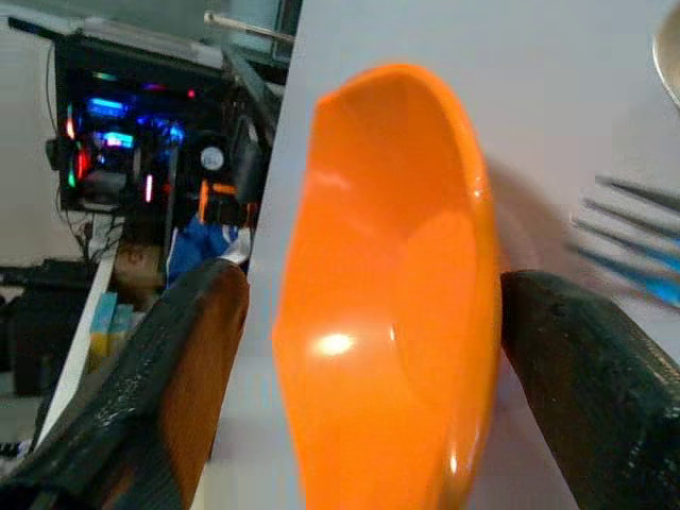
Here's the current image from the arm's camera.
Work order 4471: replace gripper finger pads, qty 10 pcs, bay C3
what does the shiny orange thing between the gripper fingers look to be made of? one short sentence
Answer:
It looks like glossy plastic.
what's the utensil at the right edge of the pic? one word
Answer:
Fork
Can you tell me whether the bowl at pixel <393, 298> or pixel <239, 179> is closer to the camera?
Answer:
The bowl at pixel <393, 298>.
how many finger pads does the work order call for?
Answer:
10 pcs
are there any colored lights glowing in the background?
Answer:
Yes, at the upper left.
How far apart are the bowl at pixel <393, 298> and pixel <456, 448> in real space, point to point? Measure in cm. Round it.
Answer:
12 centimeters.
